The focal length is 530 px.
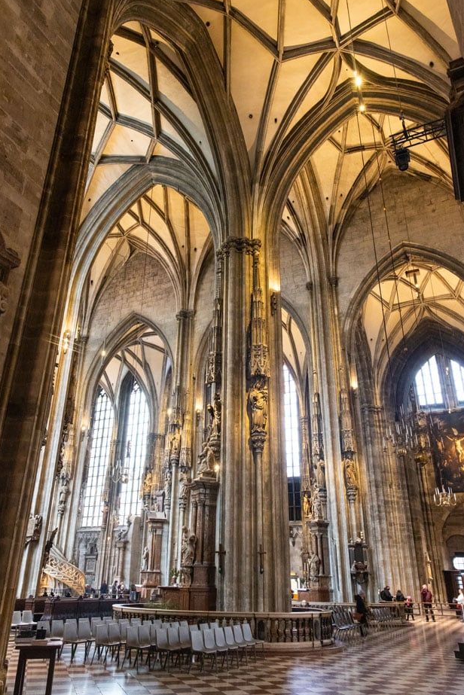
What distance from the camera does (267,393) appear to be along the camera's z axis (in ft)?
49.5

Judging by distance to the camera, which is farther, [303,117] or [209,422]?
[303,117]

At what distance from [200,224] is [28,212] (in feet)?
61.1

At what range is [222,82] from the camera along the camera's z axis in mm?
16490

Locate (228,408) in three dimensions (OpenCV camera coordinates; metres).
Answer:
(-0.09, 1.65, 14.53)

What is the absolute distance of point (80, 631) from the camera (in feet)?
29.7

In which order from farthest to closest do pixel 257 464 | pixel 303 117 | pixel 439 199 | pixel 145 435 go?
1. pixel 145 435
2. pixel 439 199
3. pixel 303 117
4. pixel 257 464

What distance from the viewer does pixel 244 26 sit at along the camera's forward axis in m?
15.4

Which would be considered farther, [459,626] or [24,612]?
[459,626]

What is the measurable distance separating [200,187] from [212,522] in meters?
12.1

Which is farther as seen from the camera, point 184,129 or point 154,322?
point 154,322

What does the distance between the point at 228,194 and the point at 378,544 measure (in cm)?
1848

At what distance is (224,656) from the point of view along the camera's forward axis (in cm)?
953

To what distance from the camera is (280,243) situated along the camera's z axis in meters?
25.9

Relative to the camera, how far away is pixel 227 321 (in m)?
15.5

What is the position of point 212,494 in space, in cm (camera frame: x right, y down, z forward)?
(-52, 380, 1390)

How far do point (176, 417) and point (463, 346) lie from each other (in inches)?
712

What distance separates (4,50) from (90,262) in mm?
15561

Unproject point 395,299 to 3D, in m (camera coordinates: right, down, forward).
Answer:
(8.98, -2.65, 29.32)

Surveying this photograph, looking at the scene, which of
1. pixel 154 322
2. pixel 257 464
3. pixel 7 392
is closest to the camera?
pixel 7 392

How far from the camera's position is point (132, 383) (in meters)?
37.1

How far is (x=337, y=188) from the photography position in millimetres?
22575

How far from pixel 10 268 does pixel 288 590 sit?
11.3 metres
